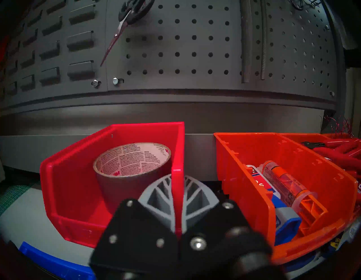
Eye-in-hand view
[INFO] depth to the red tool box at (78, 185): 125 mm
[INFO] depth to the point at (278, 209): 93 mm
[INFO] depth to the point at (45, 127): 339 mm
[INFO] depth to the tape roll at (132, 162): 181 mm
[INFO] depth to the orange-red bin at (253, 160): 205 mm
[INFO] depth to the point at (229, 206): 66 mm
